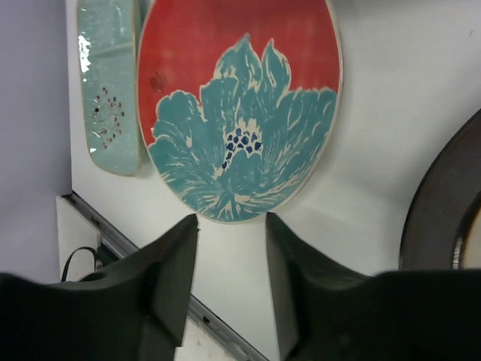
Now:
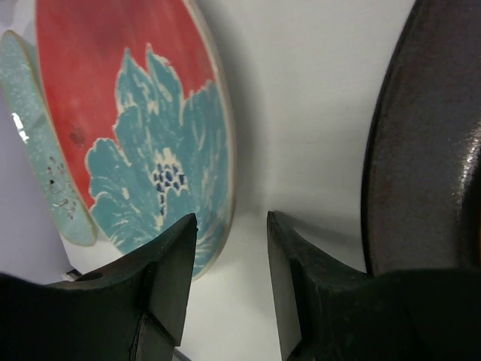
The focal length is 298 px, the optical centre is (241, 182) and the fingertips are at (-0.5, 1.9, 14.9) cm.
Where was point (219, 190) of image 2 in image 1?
[298, 162]
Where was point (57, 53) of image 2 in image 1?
[171, 11]
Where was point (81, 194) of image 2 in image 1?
[143, 131]
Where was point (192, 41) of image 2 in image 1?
[324, 54]
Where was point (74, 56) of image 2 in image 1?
[187, 20]
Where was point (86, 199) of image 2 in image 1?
[146, 136]
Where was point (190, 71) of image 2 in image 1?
[307, 73]
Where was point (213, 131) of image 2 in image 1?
[309, 121]
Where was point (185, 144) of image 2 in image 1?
[274, 121]
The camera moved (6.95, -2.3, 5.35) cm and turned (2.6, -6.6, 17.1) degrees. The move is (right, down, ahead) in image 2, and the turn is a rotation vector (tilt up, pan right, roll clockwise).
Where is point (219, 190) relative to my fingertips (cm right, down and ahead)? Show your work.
In image 1: (298, 162)
Lens distortion: small
Without the rotation = (298, 162) rotated by (-2.6, 6.6, -17.1) degrees = (327, 154)
Disparity in x = 327 - 219 = 108 px
Pixels from centre = 327 - 241 = 86 px
Depth = (focal length · move right - pixels from centre · move ahead) / disparity = (298 · 6.95 - 86 · 5.35) / 108 = (2071.1 - 460.1) / 108 = 1611 / 108 = 14.9 cm
Right of the camera = (x - centre x) · depth / focal length = (219 - 241) · 14.9 / 298 = -1.1 cm
Down from the camera = (y - centre y) · depth / focal length = (190 - 182) · 14.9 / 298 = 0.4 cm
From the fingertips = (right, down, depth) - fingertips = (-1.1, 0.4, 14.9) - (-0.5, 1.9, 14.9) = (-0.6, -1.5, 0.0) cm
Would closing now pinch that exact spot? maybe
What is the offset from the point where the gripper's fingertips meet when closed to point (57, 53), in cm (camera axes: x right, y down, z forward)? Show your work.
In image 1: (171, 11)
Lens distortion: small
Without the rotation = (171, 11) rotated by (-2.6, 6.6, -17.1) degrees = (165, 54)
Disparity in x = 165 - 57 = 108 px
Pixels from centre = 165 - 241 = -76 px
Depth = (focal length · move right - pixels from centre · move ahead) / disparity = (298 · 6.95 - (-76) · 5.35) / 108 = (2071.1 - (-406.6)) / 108 = 2477.7 / 108 = 22.9 cm
Right of the camera ≈ -14.4 cm
Down from the camera ≈ -10.1 cm
From the fingertips = (right, down, depth) - fingertips = (-14.4, -10.1, 22.9) - (-0.5, 1.9, 14.9) = (-13.9, -12.0, 8.0) cm
Would closing now pinch that exact spot? no
